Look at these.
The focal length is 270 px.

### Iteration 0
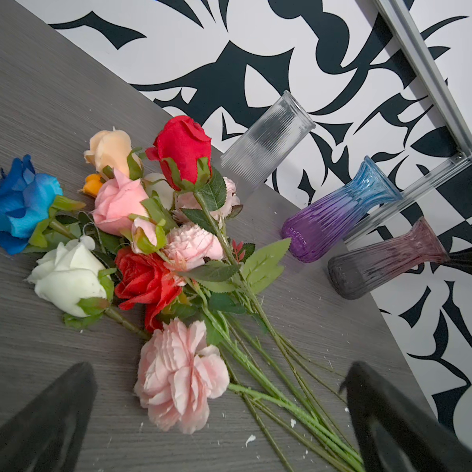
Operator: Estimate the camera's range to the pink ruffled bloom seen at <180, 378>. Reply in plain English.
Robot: 200 mm from the camera.

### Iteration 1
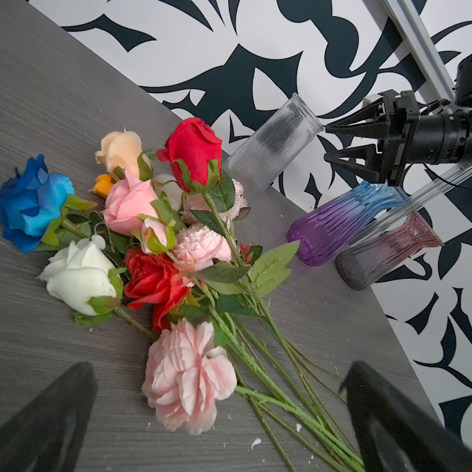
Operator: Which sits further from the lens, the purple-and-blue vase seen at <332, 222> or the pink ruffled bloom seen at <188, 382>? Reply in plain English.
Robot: I'd go with the purple-and-blue vase.

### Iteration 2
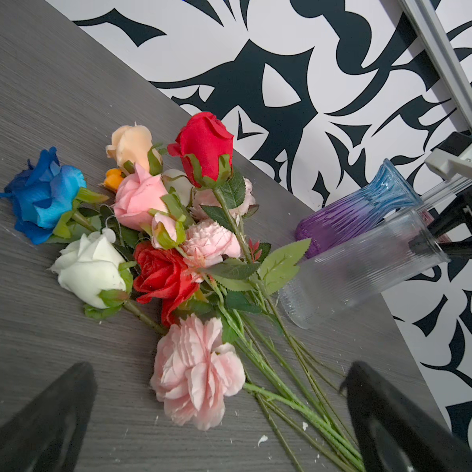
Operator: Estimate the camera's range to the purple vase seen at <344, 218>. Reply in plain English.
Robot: 532 mm or so.
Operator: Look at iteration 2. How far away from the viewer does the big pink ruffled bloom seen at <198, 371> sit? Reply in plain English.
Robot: About 201 mm from the camera.
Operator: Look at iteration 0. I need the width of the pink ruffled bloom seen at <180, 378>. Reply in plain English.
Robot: Close to 70 mm.
